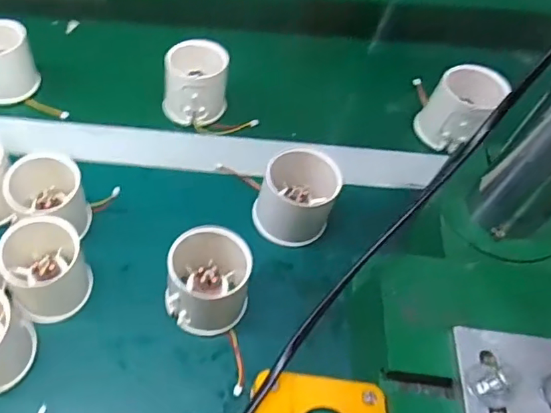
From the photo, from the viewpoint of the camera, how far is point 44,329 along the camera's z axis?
316 mm

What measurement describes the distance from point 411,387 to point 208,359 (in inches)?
4.78

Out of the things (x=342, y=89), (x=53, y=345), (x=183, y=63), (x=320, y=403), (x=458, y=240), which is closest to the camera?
(x=320, y=403)

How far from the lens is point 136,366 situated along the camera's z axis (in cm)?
32.1

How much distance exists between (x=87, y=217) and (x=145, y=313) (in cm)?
9.0

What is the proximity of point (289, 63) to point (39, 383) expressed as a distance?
2.189ft

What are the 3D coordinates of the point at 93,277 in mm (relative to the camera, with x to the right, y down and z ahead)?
(-130, 51, 346)

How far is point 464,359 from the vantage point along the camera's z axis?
0.291m

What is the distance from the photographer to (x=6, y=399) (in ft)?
0.947

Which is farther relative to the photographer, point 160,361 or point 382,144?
point 382,144

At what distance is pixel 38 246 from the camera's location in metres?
0.336

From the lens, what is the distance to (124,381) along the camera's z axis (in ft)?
1.028

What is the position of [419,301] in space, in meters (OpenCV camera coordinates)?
(0.080, 0.056, 0.322)

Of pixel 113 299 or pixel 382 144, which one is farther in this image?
pixel 382 144

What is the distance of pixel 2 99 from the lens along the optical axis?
0.437m

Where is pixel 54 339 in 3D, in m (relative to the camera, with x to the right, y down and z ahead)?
(-0.147, 0.088, 0.316)

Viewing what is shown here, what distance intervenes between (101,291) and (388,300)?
18.7 cm

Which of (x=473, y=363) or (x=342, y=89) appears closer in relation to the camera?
(x=473, y=363)

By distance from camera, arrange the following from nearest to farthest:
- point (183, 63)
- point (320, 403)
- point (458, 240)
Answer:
point (320, 403) → point (458, 240) → point (183, 63)

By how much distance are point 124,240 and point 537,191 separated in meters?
0.264

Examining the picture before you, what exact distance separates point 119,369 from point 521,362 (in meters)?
0.227

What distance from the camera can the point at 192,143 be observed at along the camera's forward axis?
44.7cm

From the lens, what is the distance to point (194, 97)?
0.438 metres
